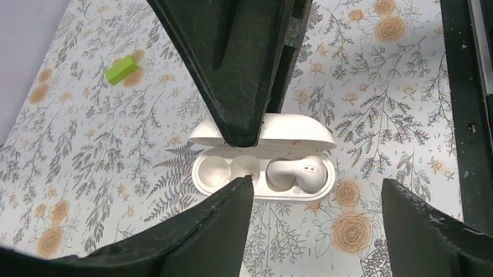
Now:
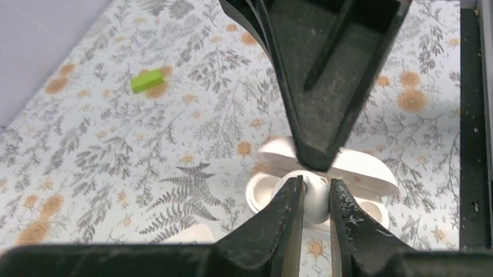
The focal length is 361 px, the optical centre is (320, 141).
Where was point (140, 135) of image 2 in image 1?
[126, 126]
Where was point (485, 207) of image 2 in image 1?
[483, 127]
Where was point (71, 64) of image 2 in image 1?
[47, 70]
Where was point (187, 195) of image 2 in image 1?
[180, 175]
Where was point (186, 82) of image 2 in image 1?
[159, 62]
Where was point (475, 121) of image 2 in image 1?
[461, 37]
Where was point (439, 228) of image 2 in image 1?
[435, 158]
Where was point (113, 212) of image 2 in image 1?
[116, 205]
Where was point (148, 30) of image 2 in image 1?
[113, 17]
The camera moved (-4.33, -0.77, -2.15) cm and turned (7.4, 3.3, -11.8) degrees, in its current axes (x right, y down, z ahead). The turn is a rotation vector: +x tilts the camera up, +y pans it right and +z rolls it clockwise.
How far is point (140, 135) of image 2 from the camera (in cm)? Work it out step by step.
In image 1: (126, 126)
Lens distortion: small
With the camera's turn undone = (126, 126) rotated by (-7.4, -3.3, 11.8) degrees = (102, 130)
Shift in x = 102 − 140 = -38 px
Pixels from centre = 102 − 320 = -218 px
Depth = (focal length × move right − pixels from centre × move ahead) / shift = (361 × (-4.33) − (-218) × (-2.15)) / (-38) = (-1563.13 − 468.7) / (-38) = -2031.83 / (-38) = 53.5 cm
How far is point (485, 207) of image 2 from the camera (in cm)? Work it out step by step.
In image 1: (483, 127)
Lens distortion: small
With the camera's turn undone = (483, 127) rotated by (-7.4, -3.3, 11.8) degrees = (455, 204)
Shift in x = 455 − 485 = -30 px
Pixels from centre = 455 − 320 = 135 px
Depth = (focal length × move right − pixels from centre × move ahead) / shift = (361 × (-4.33) − 135 × (-2.15)) / (-30) = (-1563.13 − (-290.25)) / (-30) = -1272.88 / (-30) = 42.4 cm
